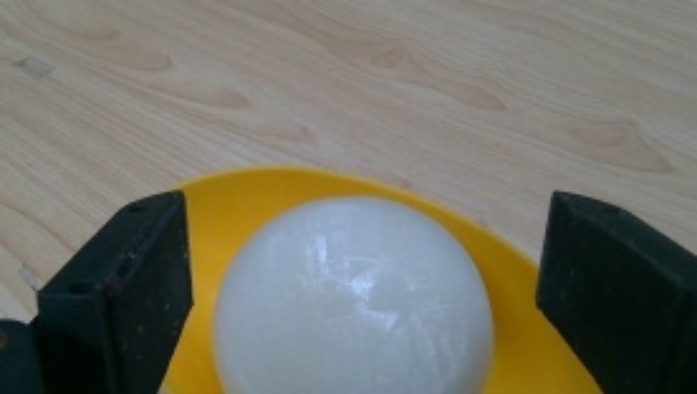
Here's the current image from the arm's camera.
Input: From where this photo was taken, how far away is the spot at pixel [289, 309]? Roughly is fine.
Output: 120mm
Input: closer one? the spot at pixel [125, 54] / the spot at pixel [324, 276]
Output: the spot at pixel [324, 276]
Input: Say which is nearer to the lens: the spot at pixel [655, 155] or the spot at pixel [382, 329].
Output: the spot at pixel [382, 329]
Input: Is the spot at pixel [458, 223] at a shallower depth than the spot at pixel [433, 294]?
Output: no
